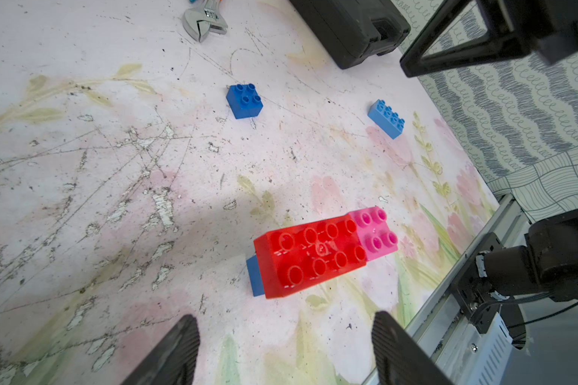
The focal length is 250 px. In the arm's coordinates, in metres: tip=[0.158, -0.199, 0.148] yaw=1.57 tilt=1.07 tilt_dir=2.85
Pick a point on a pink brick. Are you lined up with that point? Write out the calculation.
Pink brick: pixel (377, 238)
Where the gripper would land if lowered vertically: (205, 334)
Offset right in the picture ≈ 0.076 m
Offset up in the picture ≈ 0.049 m
Picture right, in the arm's axes = (cos(yaw), sin(yaw)) = (cos(1.57), sin(1.57)) = (0.001, 1.000)
Picture up, in the arm's axes = (-sin(yaw), cos(yaw)) = (-1.000, 0.001)
Move = offset right * picture right + offset up * picture up = 0.076 * (0.001, 1.000) + 0.049 * (-1.000, 0.001) = (-0.049, 0.076) m
New position = tip + move = (0.158, -0.199) + (-0.049, 0.076) = (0.109, -0.123) m
Length of the move = sqrt((-0.049)^2 + 0.076^2) = 0.090 m
Lined up (within 0.02 m)? 0.090 >= 0.02, so no
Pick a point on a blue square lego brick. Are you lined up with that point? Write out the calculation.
Blue square lego brick: pixel (387, 119)
Where the gripper would land if lowered vertically: (205, 334)
Offset right in the picture ≈ 0.257 m
Offset up in the picture ≈ 0.305 m
Picture right, in the arm's axes = (cos(yaw), sin(yaw)) = (cos(1.57), sin(1.57)) = (0.001, 1.000)
Picture up, in the arm's axes = (-sin(yaw), cos(yaw)) = (-1.000, 0.001)
Move = offset right * picture right + offset up * picture up = 0.257 * (0.001, 1.000) + 0.305 * (-1.000, 0.001) = (-0.305, 0.257) m
New position = tip + move = (0.158, -0.199) + (-0.305, 0.257) = (-0.147, 0.058) m
Length of the move = sqrt((-0.305)^2 + 0.257^2) = 0.399 m
Lined up (within 0.02 m)? 0.399 >= 0.02, so no
